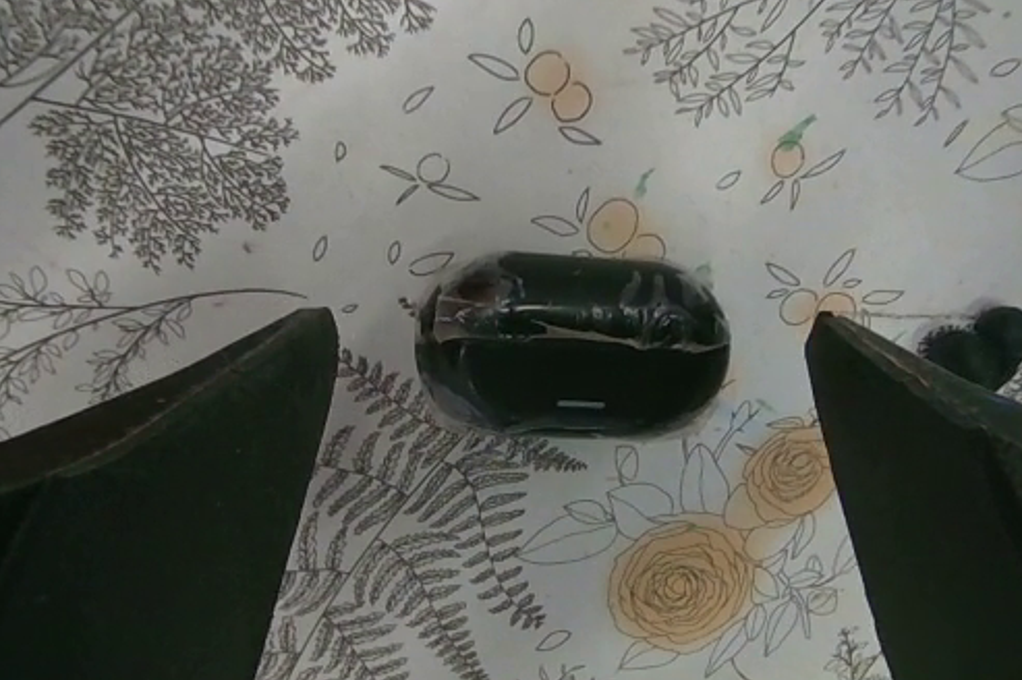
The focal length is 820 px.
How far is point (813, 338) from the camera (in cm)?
15.2
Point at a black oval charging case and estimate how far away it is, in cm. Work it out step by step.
Position in the image: (535, 341)
Endpoints: (416, 339), (727, 350)
Apparent size = √((727 − 416)² + (350 − 339)²) = 311 px
True size ≈ 6.4 cm
Distance from the camera = focal length × true size / apparent size = 820 × 6.4 / 311 = 16.9 cm
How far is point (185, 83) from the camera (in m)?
0.161
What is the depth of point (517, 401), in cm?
16.4
